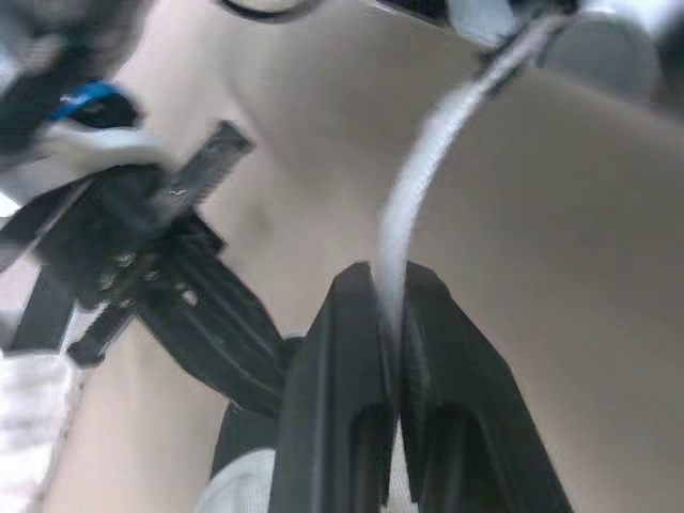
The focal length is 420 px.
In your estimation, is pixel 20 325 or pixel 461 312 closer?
pixel 461 312

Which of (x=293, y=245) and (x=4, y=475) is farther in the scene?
(x=4, y=475)

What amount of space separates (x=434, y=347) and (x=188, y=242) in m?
0.119

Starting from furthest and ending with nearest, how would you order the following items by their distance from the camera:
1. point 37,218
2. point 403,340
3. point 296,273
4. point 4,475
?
point 4,475 → point 296,273 → point 37,218 → point 403,340

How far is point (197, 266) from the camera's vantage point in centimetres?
15.3

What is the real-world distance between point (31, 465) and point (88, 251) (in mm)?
220

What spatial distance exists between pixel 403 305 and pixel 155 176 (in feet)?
0.414

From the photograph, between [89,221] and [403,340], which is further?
[89,221]

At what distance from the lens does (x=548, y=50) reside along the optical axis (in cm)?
14.3

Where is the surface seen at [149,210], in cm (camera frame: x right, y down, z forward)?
(-7.0, -1.5, 15.0)

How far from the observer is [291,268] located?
20.2cm

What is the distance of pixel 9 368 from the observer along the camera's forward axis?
0.261 meters

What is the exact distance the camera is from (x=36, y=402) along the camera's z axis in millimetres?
272

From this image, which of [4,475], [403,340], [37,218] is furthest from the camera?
[4,475]

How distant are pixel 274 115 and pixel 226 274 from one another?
131mm

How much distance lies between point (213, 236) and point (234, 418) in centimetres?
7.2

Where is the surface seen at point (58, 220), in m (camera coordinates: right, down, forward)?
(-0.102, -0.011, 0.148)

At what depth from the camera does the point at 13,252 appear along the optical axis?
0.142 metres

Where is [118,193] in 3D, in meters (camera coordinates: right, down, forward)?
(-0.081, -0.021, 0.149)

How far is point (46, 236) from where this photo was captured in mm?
149

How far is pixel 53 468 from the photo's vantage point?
28.0 cm

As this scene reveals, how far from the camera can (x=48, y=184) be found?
0.451ft

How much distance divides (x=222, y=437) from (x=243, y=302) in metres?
0.059
